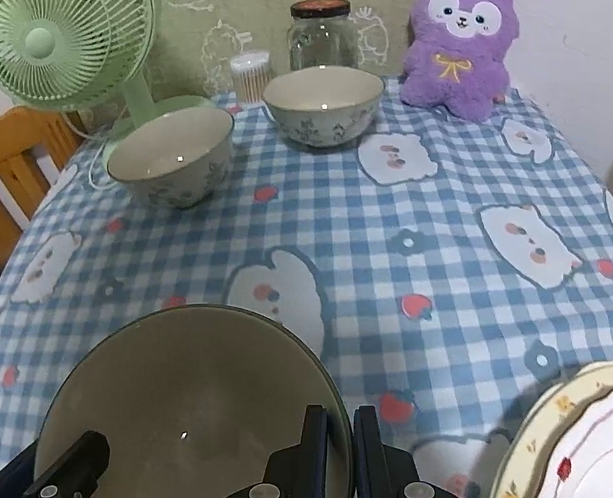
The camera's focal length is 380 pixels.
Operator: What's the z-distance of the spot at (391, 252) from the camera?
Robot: Roughly 30.2 centimeters.
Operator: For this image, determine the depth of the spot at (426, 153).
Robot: Roughly 38.6 centimeters.
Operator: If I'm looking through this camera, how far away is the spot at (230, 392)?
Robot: Roughly 15.4 centimeters.
